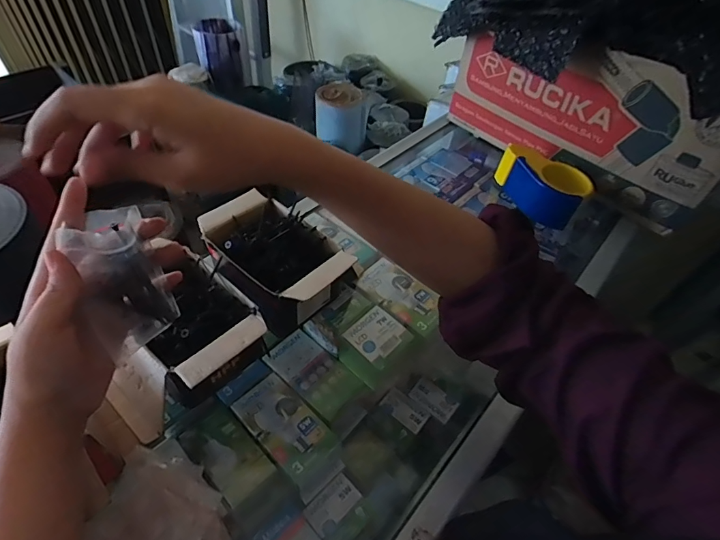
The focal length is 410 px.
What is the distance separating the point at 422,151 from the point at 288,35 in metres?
1.030

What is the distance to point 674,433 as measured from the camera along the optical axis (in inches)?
8.97

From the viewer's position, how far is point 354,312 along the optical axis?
497mm

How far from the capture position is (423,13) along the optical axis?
1122 millimetres

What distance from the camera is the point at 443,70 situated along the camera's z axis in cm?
117.9

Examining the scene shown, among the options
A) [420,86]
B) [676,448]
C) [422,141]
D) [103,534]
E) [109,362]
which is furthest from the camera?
[420,86]

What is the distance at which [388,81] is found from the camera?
1.315 metres

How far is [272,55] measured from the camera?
1624 millimetres

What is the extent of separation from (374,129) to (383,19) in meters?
0.434

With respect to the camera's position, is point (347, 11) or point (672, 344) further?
point (347, 11)

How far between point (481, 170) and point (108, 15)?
2017 mm

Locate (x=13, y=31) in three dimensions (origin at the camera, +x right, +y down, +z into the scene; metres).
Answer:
(-1.382, -0.954, 1.648)

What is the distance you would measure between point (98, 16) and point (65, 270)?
225.1cm

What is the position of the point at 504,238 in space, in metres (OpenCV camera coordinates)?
(0.105, -0.023, 0.299)

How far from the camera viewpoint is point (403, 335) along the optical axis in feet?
1.558

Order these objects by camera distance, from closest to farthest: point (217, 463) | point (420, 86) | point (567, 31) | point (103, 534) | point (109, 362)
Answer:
point (109, 362) → point (103, 534) → point (217, 463) → point (567, 31) → point (420, 86)

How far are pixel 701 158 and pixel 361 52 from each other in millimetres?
1158

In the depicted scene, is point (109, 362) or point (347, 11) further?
point (347, 11)

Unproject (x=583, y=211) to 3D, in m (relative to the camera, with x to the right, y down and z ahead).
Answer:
(0.406, -0.106, 0.751)

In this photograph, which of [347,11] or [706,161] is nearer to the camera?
[706,161]

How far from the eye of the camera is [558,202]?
586 millimetres

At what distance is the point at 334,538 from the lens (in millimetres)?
439

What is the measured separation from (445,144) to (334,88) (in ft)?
0.972
